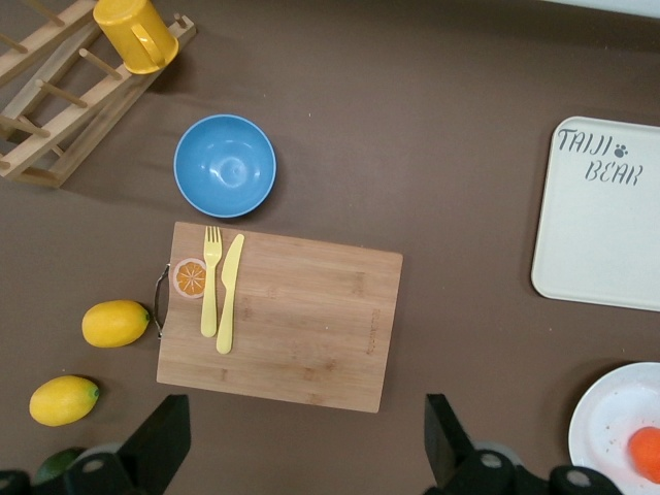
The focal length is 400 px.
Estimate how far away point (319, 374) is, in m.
0.582
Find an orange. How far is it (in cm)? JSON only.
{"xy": [189, 278], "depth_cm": 57.1}
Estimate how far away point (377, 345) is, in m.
0.580
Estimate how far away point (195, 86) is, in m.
0.572
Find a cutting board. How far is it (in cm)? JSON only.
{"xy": [317, 301], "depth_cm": 57.6}
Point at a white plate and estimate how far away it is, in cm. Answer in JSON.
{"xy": [596, 255], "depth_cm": 58.9}
